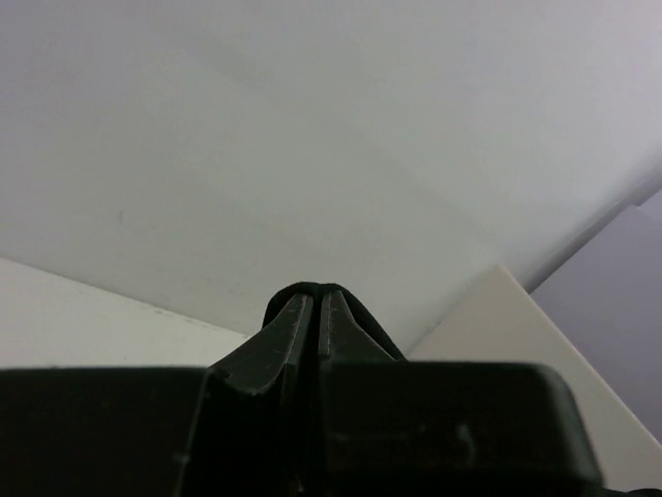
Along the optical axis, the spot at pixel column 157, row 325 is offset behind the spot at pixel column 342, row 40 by 0.21 metres.
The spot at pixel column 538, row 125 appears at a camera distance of 0.90 metres.
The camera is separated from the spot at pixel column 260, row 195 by 0.84 metres.
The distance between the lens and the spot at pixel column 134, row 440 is 0.03 metres.
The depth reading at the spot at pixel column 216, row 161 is 0.78 metres.
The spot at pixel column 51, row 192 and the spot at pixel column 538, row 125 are 1.01 metres apart.
